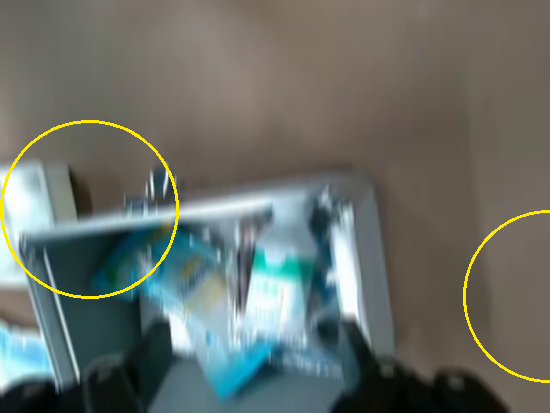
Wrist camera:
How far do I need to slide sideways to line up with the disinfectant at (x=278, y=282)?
1.0 cm right
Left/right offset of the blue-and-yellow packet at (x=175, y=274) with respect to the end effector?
8.0 cm left
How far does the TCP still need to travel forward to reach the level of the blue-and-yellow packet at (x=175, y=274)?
About 13.3 cm
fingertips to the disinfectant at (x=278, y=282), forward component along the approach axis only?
About 6.7 cm
